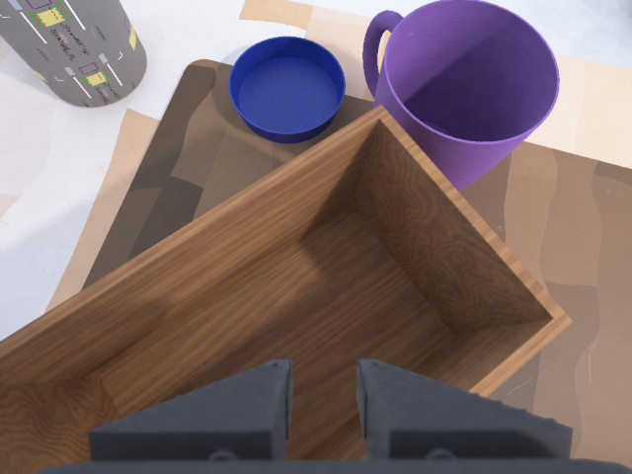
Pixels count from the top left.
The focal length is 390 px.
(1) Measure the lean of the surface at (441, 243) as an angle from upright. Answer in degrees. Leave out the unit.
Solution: 0
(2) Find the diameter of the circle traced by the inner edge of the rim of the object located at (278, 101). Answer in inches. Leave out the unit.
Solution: 3.2
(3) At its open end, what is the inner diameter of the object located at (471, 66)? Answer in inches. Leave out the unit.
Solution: 3.3
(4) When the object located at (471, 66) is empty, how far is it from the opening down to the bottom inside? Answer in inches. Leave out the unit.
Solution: 3.7
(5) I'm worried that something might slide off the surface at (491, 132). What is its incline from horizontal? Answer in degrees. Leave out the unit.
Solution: 84
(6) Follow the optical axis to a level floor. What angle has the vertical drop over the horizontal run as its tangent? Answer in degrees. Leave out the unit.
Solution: 73
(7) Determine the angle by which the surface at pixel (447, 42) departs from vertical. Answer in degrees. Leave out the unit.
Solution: 3
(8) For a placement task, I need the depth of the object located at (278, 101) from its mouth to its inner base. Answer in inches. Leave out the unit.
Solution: 0.6
